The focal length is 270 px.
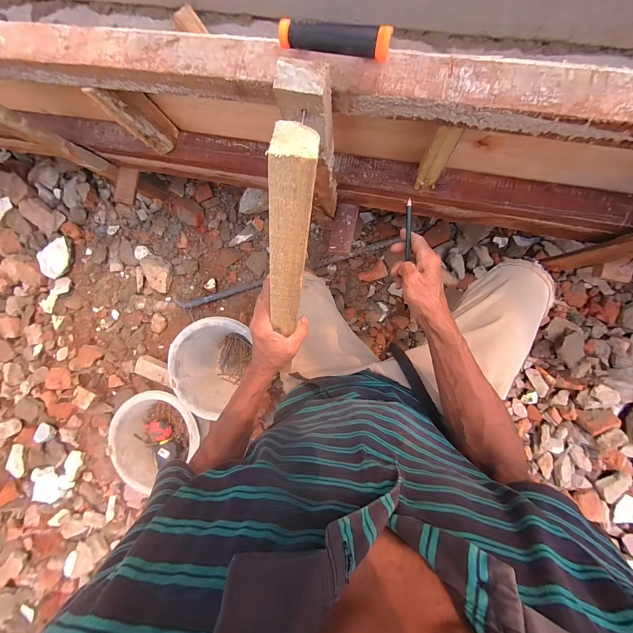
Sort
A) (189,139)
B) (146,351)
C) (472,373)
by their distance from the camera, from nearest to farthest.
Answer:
(472,373), (189,139), (146,351)

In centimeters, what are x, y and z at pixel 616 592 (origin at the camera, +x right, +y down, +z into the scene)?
(19.8, 18.2, 17.9)

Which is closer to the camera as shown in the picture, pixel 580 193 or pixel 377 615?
pixel 377 615

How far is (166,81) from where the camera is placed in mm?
379

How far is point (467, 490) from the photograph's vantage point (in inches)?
9.98

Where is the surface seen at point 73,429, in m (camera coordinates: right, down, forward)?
(-0.835, 0.387, 0.931)

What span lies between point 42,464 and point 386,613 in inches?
51.86

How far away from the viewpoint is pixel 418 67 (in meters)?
0.325

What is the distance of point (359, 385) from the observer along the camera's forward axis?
0.505 meters

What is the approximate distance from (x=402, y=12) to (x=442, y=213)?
1.221 feet

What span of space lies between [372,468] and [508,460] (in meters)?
0.230

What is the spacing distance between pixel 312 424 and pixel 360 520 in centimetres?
18.2

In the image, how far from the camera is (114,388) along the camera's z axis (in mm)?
930

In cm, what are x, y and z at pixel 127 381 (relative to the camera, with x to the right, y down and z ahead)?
(-64.5, 22.0, 92.5)

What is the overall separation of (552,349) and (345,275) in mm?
618

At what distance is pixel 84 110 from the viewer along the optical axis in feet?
2.186

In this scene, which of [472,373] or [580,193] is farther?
[580,193]

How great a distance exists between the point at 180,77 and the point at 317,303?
1.553 ft

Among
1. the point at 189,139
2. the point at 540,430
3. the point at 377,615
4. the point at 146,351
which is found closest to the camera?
the point at 377,615

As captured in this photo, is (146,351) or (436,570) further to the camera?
(146,351)

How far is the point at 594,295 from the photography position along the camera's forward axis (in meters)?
0.771

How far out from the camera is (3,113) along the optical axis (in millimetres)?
490

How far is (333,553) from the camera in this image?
14.6 centimetres
